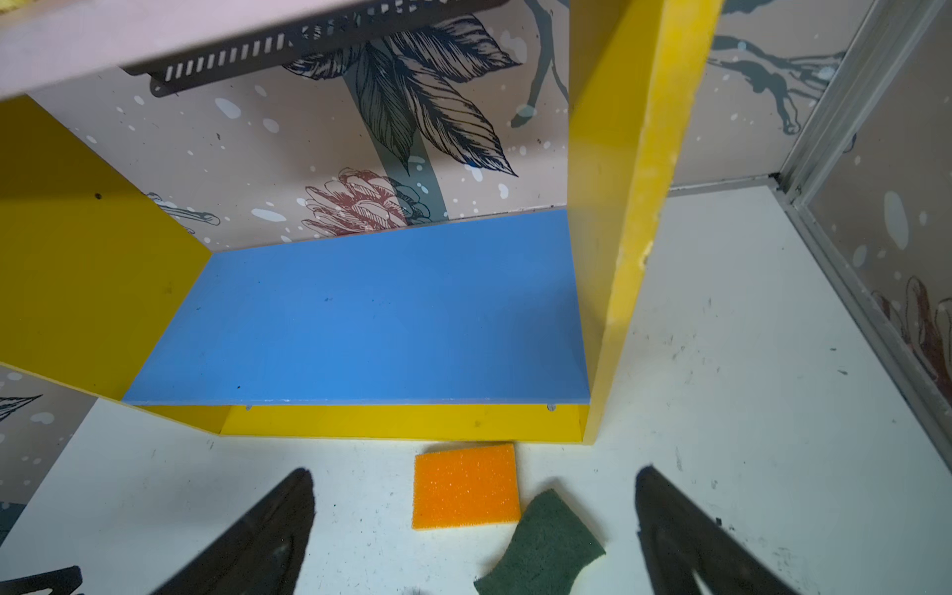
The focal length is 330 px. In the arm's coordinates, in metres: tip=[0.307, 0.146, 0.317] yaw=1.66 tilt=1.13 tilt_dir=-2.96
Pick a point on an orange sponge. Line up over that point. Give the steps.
Orange sponge: pixel (464, 482)
Going straight down, the gripper lands at: (534, 545)
Error right in the picture ≈ -0.071 m
Error up in the picture ≈ 0.052 m
Picture right, in the arm's axes = (cos(yaw), sin(yaw)) = (cos(1.66), sin(1.66)) = (-0.089, 0.996)
Picture up, in the arm's axes = (-sin(yaw), cos(yaw)) = (-0.996, -0.089)
Move = error right × picture right + error up × picture up = -0.071 × (-0.089, 0.996) + 0.052 × (-0.996, -0.089) = (-0.045, -0.075) m
Target = tip + move = (0.307, 0.146) + (-0.045, -0.075) = (0.262, 0.071) m
Distance to move = √((-0.045)² + (-0.075)²) = 0.087 m
Lined up already (within 0.02 m)? 0.087 ≥ 0.02, so no
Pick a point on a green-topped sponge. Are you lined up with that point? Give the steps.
Green-topped sponge: pixel (553, 546)
Going straight down, the gripper lands at: (534, 545)
Error right in the picture ≈ 0.017 m
Error up in the picture ≈ -0.001 m
Picture right, in the arm's axes = (cos(yaw), sin(yaw)) = (cos(1.66), sin(1.66)) = (-0.089, 0.996)
Picture up, in the arm's axes = (-sin(yaw), cos(yaw)) = (-0.996, -0.089)
Move = error right × picture right + error up × picture up = 0.017 × (-0.089, 0.996) + (-0.001) × (-0.996, -0.089) = (-0.001, 0.017) m
Target = tip + move = (0.307, 0.146) + (-0.001, 0.017) = (0.306, 0.163) m
Distance to move = √((-0.001)² + 0.017²) = 0.017 m
Lined up (within 0.02 m)? 0.017 < 0.02, so yes
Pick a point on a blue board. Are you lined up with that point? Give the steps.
Blue board: pixel (434, 313)
Going straight down, the gripper lands at: (534, 545)
Error right in the picture ≈ -0.075 m
Error up in the picture ≈ 0.173 m
Picture right, in the arm's axes = (cos(yaw), sin(yaw)) = (cos(1.66), sin(1.66)) = (-0.089, 0.996)
Picture up, in the arm's axes = (-sin(yaw), cos(yaw)) = (-0.996, -0.089)
Move = error right × picture right + error up × picture up = -0.075 × (-0.089, 0.996) + 0.173 × (-0.996, -0.089) = (-0.166, -0.090) m
Target = tip + move = (0.307, 0.146) + (-0.166, -0.090) = (0.141, 0.056) m
Distance to move = √((-0.166)² + (-0.090)²) = 0.189 m
Lined up (within 0.02 m)? 0.189 ≥ 0.02, so no
